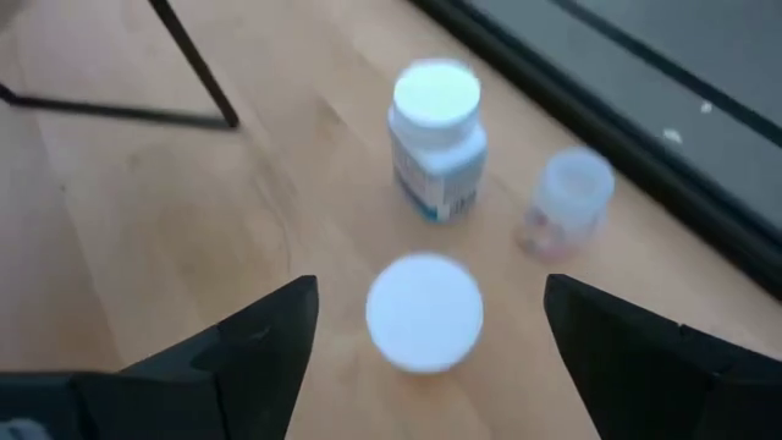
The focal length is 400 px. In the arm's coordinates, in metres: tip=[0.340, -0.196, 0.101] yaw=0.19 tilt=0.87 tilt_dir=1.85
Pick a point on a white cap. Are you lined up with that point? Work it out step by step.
White cap: at (424, 304)
Going straight down, the gripper lands at: (432, 326)
Gap right in the image ~ -0.002 m
Gap up in the image ~ 0.009 m
Image right, in the arm's axes = (cos(yaw), sin(yaw)) = (cos(0.19), sin(0.19)) = (0.982, 0.189)
Image up, in the arm's axes = (-sin(yaw), cos(yaw)) = (-0.189, 0.982)
Move = gap right * image right + gap up * image up = -0.002 * (0.982, 0.189) + 0.009 * (-0.189, 0.982) = (-0.004, 0.008) m
Target = tip + move = (0.340, -0.196) + (-0.004, 0.008) = (0.336, -0.188) m
Distance to move = sqrt((-0.004)**2 + 0.008**2) = 0.009 m
Lined up (within 0.02 m)? 0.009 < 0.02, so yes
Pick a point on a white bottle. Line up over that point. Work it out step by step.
White bottle: at (438, 135)
Going straight down, the gripper lands at: (432, 326)
Gap right in the image ~ 0.006 m
Gap up in the image ~ 0.080 m
Image right, in the arm's axes = (cos(yaw), sin(yaw)) = (cos(0.19), sin(0.19)) = (0.982, 0.189)
Image up, in the arm's axes = (-sin(yaw), cos(yaw)) = (-0.189, 0.982)
Move = gap right * image right + gap up * image up = 0.006 * (0.982, 0.189) + 0.080 * (-0.189, 0.982) = (-0.009, 0.080) m
Target = tip + move = (0.340, -0.196) + (-0.009, 0.080) = (0.331, -0.116) m
Distance to move = sqrt((-0.009)**2 + 0.080**2) = 0.081 m
Lined up before the move (within 0.02 m)? 0.081 >= 0.02, so no
